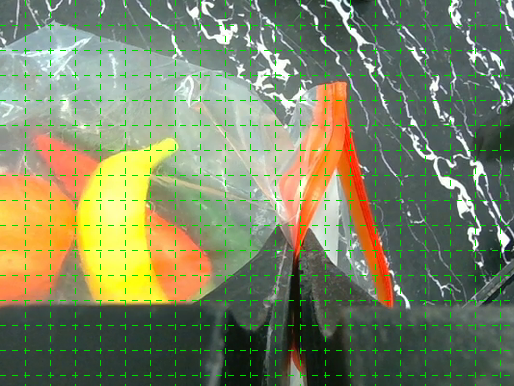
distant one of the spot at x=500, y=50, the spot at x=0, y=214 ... the spot at x=500, y=50
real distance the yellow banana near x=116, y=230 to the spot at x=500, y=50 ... 47.2 cm
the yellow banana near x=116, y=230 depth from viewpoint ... 25.8 cm
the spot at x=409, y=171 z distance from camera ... 38.6 cm
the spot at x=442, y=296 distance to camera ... 37.0 cm
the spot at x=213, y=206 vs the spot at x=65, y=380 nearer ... the spot at x=65, y=380
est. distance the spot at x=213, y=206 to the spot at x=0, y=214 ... 13.0 cm
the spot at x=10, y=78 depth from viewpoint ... 29.0 cm
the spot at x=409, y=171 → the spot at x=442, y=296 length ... 12.0 cm
